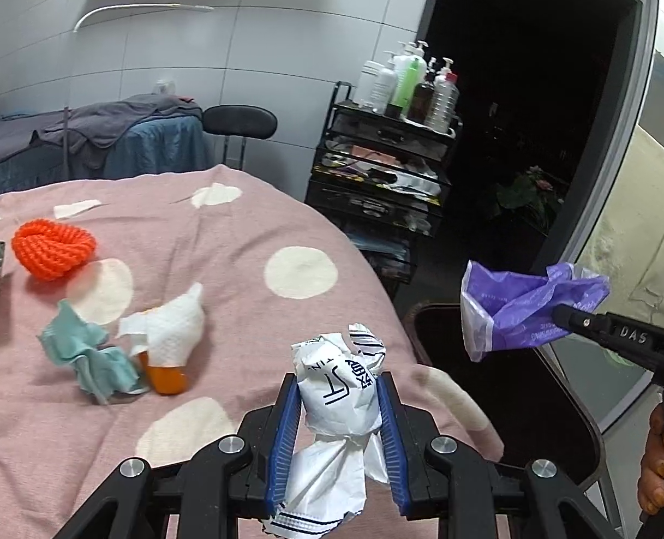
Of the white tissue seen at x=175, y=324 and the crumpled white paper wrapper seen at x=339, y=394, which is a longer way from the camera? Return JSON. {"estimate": "white tissue"}
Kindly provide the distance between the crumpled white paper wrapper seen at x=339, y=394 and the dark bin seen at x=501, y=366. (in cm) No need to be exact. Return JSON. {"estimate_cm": 43}
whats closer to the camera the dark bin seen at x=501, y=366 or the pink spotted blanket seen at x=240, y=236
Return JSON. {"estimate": "pink spotted blanket"}
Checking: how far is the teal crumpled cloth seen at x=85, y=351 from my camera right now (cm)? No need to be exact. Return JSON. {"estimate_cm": 17}
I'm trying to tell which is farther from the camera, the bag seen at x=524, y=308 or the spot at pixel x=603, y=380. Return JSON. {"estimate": "spot at pixel x=603, y=380"}
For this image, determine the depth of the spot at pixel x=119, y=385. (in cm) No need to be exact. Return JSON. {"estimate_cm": 19}
